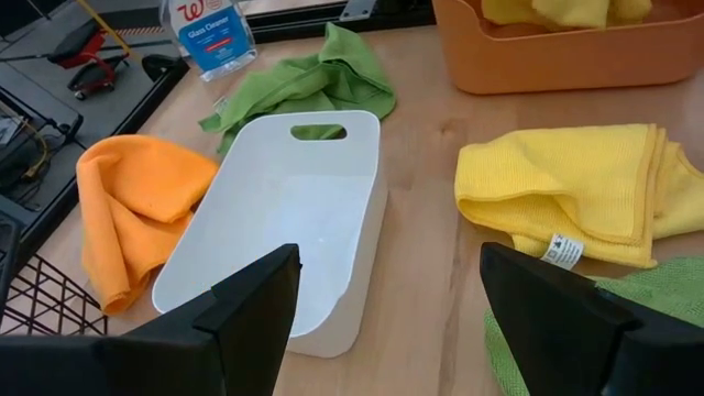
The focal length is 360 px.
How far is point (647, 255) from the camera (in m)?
0.239
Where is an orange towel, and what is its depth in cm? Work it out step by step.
Position in the image: (131, 209)
Edge pixels: (88, 275), (162, 139)
Size in pixels = √((162 - 88)² + (275 - 139)²) = 155 px
Actual size ≈ 16.4 cm
Depth = focal length · actual size / size in pixels = 360 · 16.4 / 155 = 38.1 cm
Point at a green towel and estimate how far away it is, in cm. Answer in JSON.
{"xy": [308, 81], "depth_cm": 41.5}
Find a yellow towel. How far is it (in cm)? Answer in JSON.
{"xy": [561, 198], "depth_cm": 26.7}
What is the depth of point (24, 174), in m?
2.464
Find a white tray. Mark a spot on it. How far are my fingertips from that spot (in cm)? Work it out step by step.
Where the fingertips would meet: at (388, 264), depth ≈ 11.0 cm
White tray: at (288, 224), depth ≈ 35.7 cm
Ahead = object depth - fingertip depth = 35.7 - 11.0 = 24.7 cm
Right of the fingertips ≈ -7.6 cm
Down from the fingertips ≈ 0.4 cm
Straight-line distance = √(ahead² + right² + down²) = √(24.7² + (-7.6)² + 0.4²) = 25.8 cm
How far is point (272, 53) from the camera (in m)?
0.601
